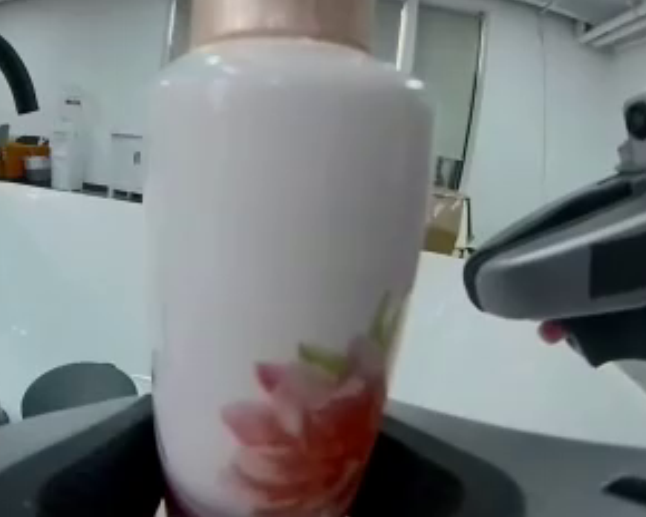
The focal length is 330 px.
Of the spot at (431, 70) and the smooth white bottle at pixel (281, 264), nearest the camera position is the smooth white bottle at pixel (281, 264).
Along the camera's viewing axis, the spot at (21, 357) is 0.74 m out.
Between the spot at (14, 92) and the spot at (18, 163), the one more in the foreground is the spot at (14, 92).
